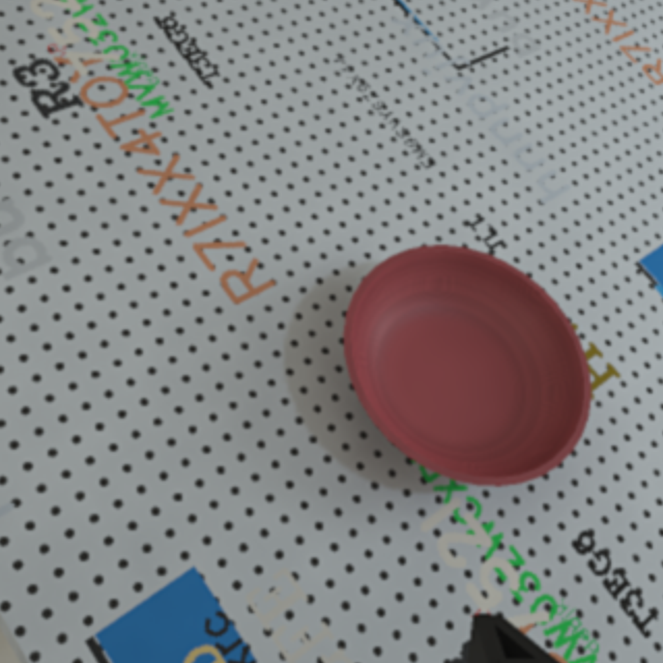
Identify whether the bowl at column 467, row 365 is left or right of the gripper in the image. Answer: Right
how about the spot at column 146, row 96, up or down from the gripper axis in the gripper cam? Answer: Up
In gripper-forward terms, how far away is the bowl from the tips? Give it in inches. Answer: Approx. 7.1 inches
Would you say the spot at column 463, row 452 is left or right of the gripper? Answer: Right
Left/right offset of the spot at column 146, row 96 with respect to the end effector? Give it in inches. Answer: Left 2.0 inches
